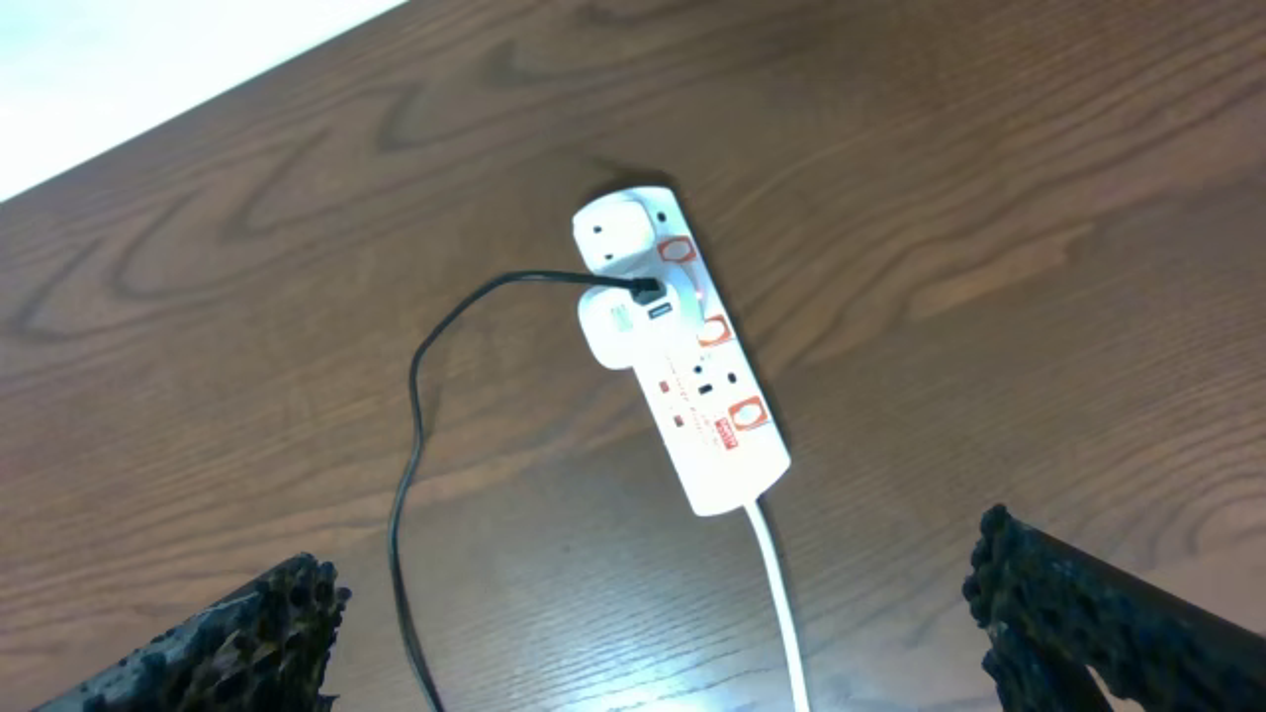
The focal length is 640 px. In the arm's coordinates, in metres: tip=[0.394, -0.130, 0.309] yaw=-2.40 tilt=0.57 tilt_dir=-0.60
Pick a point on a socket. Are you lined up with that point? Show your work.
Socket: at (697, 386)
Spot straight below the gripper: (701, 471)
Offset right in the image ≈ -0.002 m
Offset up in the image ≈ 0.051 m
Image right, in the arm's axes = (cos(yaw), sin(yaw)) = (cos(-2.40), sin(-2.40)) = (-0.737, -0.675)
Image up, in the arm's axes = (-sin(yaw), cos(yaw)) = (0.675, -0.737)
Move = offset right × image right + offset up × image up = -0.002 × (-0.737, -0.675) + 0.051 × (0.675, -0.737) = (0.036, -0.036) m
New position = tip + move = (0.394, -0.130) + (0.036, -0.036) = (0.430, -0.166) m
Length of the move = √(0.036² + (-0.036)²) = 0.051 m
Lined up (within 0.02 m)? 0.051 ≥ 0.02, so no
